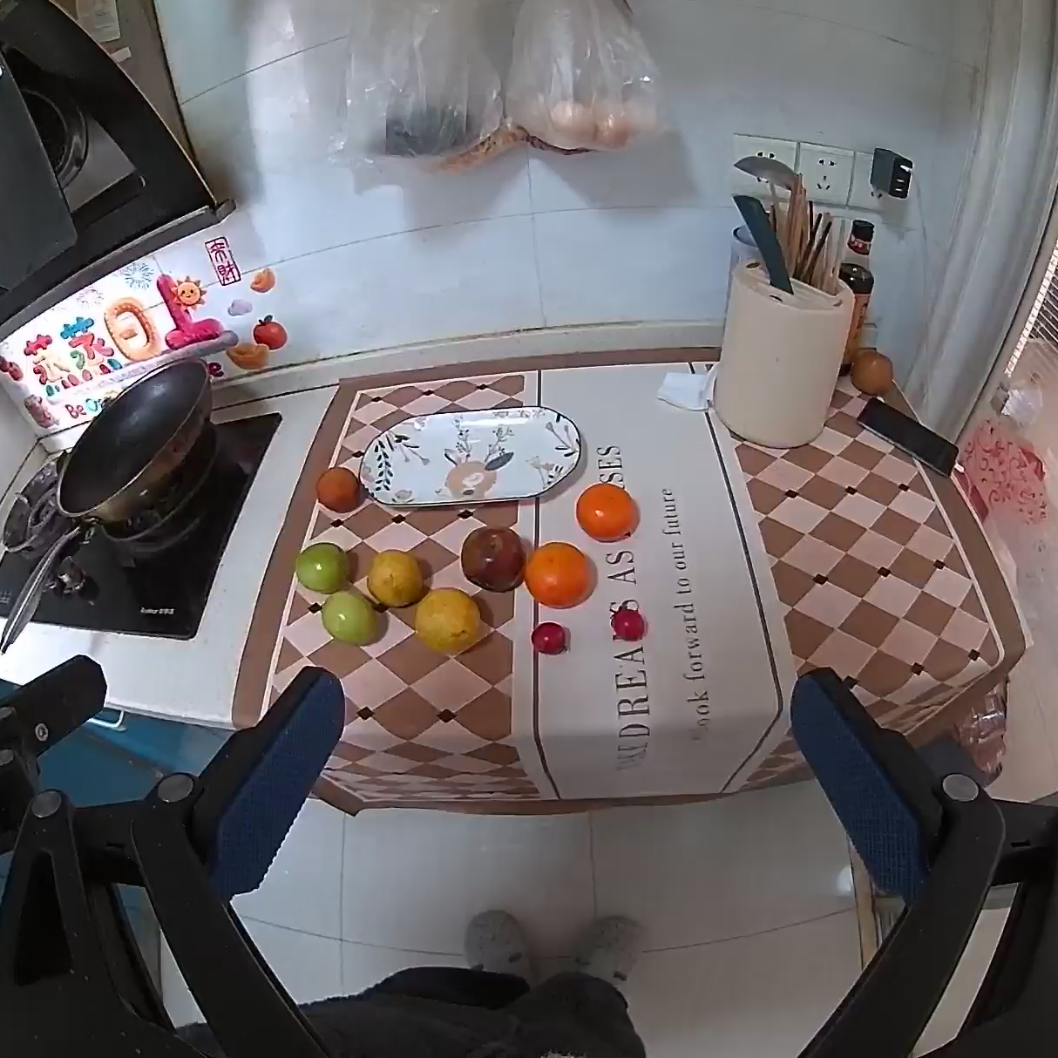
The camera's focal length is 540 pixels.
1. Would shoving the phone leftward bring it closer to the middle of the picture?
yes
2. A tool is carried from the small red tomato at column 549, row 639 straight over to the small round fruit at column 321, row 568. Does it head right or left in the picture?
left
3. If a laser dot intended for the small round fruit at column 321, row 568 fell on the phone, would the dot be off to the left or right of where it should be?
right
